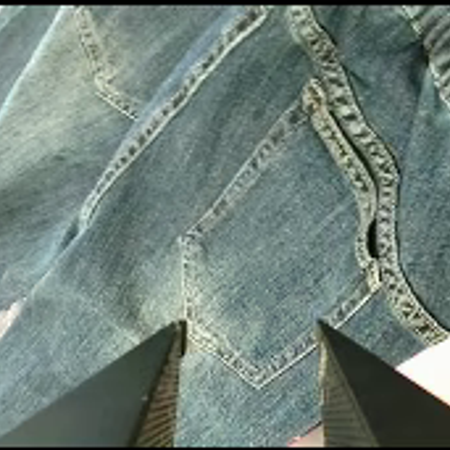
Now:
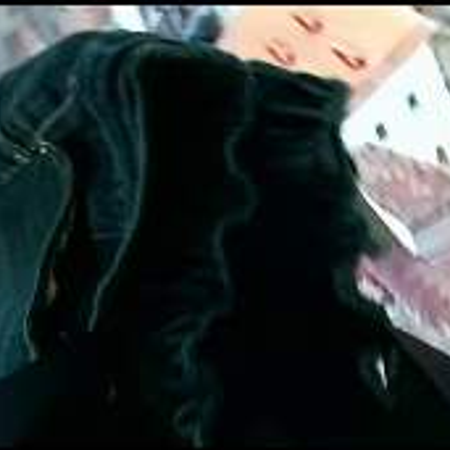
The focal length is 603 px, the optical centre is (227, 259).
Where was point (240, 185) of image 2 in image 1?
out of view
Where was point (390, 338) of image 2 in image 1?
on the gripper
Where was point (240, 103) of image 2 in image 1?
out of view
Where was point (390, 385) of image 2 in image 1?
on the gripper
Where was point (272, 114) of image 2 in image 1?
out of view
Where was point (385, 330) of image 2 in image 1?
on the gripper
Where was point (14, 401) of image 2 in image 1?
on the gripper
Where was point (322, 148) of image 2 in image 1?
out of view
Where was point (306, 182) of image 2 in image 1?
out of view
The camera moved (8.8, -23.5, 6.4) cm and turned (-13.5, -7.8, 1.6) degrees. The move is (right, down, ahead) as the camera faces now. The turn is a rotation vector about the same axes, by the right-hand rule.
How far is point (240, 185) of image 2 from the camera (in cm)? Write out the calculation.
Same point in image 1: out of view, so can't triangulate
Depth by eye ≈ 16.5 cm
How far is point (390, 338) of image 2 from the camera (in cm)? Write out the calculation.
Same point in image 1: it moves with the camera, so can't triangulate
Depth by eye ≈ 15.5 cm
